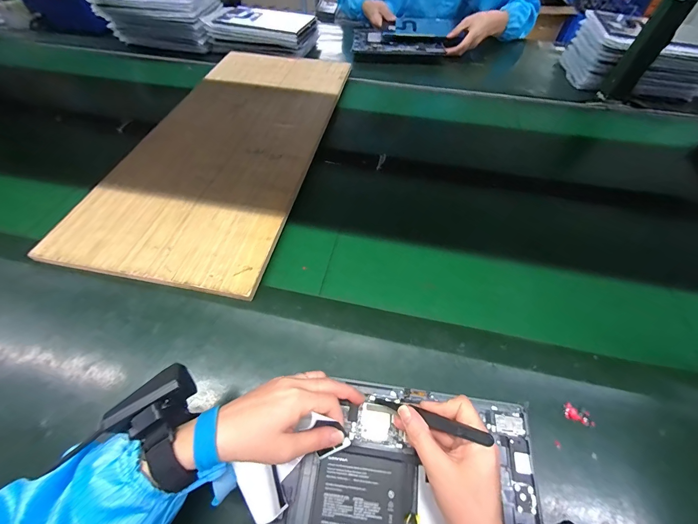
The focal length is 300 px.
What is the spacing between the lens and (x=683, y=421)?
0.347 metres

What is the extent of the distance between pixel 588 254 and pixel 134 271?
32.71 inches

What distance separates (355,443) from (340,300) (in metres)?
0.181

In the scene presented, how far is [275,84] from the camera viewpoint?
720 millimetres

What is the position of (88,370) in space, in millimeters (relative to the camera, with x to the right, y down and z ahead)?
(-321, 134, 372)

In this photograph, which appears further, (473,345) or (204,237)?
(204,237)

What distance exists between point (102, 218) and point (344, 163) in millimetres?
428

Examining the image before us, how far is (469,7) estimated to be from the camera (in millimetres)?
924

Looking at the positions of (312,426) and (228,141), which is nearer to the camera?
(312,426)

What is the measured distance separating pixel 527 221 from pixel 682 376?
0.338m

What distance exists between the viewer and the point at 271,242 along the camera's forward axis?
0.462 meters

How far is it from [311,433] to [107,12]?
1128 millimetres

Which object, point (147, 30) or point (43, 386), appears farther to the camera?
point (147, 30)

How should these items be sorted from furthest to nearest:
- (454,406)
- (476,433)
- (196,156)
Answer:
(196,156), (454,406), (476,433)

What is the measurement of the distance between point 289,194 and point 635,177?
84.6 cm

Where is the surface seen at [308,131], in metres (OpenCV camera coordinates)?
(-0.083, -0.272, 0.627)

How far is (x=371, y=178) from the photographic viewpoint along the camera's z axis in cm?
62.0

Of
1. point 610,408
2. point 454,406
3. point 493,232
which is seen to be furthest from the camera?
point 493,232

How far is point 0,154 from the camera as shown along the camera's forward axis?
887mm

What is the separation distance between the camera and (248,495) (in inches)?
10.50

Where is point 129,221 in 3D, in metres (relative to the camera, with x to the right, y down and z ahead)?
(-0.349, -0.064, 0.479)

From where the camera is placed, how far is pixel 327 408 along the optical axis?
0.934 feet

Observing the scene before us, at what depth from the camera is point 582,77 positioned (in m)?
0.749
